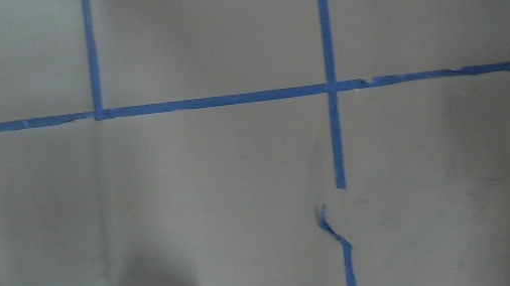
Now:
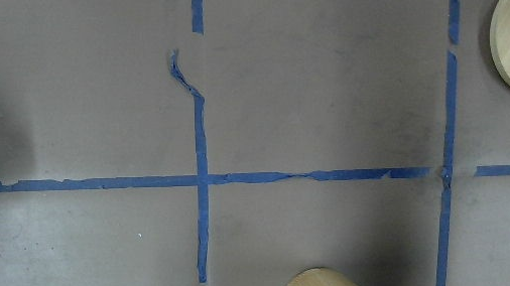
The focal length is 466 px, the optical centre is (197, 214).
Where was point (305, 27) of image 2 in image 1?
[439, 176]
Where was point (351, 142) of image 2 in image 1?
[492, 274]
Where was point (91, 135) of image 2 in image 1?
[252, 285]
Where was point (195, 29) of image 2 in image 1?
[338, 186]
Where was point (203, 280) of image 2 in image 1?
out of view
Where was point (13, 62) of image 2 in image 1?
[182, 227]
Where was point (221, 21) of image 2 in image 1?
[362, 178]
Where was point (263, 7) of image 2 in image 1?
[399, 162]
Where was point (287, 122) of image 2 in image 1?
[430, 260]
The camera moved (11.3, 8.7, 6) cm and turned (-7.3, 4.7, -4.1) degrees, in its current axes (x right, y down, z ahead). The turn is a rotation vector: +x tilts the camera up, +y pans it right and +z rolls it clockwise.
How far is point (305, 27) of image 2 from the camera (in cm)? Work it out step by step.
Match in image 1: (439, 176)
Lens distortion: small
Corrected for the turn = (439, 176) rotated by (7.3, -4.7, 4.1) degrees = (400, 134)
Shift in y = 134 - 27 = 107 px
Pixels from centre = 134 - 214 = -80 px
Depth = (focal length · move down - pixels from centre · move ahead) / shift = (466 · 8.7 - (-80) · 6) / 107 = (4054.2 - (-480)) / 107 = 4534.2 / 107 = 42.4 cm
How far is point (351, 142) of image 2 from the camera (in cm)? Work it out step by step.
Match in image 1: (492, 274)
Lens distortion: small
Corrected for the turn = (492, 274) rotated by (7.3, -4.7, 4.1) degrees = (436, 231)
Shift in y = 231 - 142 = 89 px
Pixels from centre = 231 - 214 = 17 px
Depth = (focal length · move down - pixels from centre · move ahead) / shift = (466 · 8.7 - 17 · 6) / 89 = (4054.2 - 102) / 89 = 3952.2 / 89 = 44.4 cm
